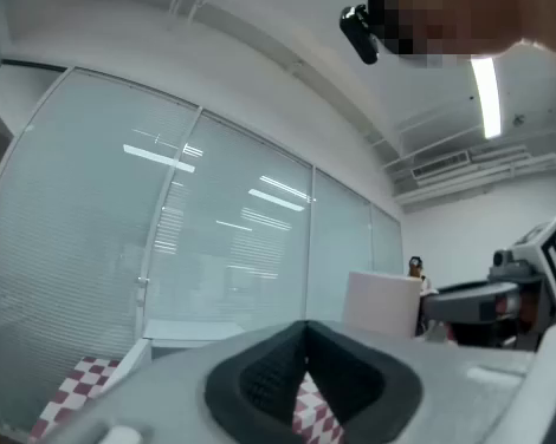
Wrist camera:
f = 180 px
Q1. Could you tell me how far apart pixel (249,162) and pixel (296,110) really are? Report lengths in metres.
A1. 1.02

Q2. What distance is pixel (139,295) from the camera at? Report lengths in metres.
A2. 0.81

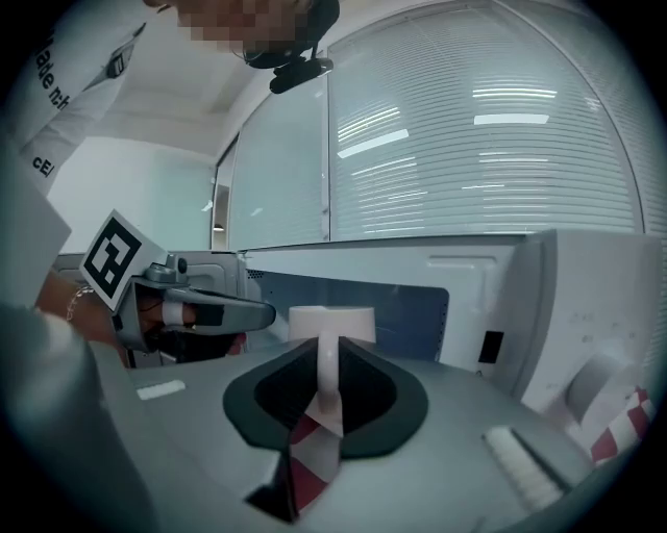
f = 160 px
Q3. Could you tell me how far apart pixel (218,246) and pixel (275,189) really are? Report lengths in metres.
A3. 2.05

Q4. What distance is pixel (422,186) from the camera at? Report lengths in metres.
A4. 0.38

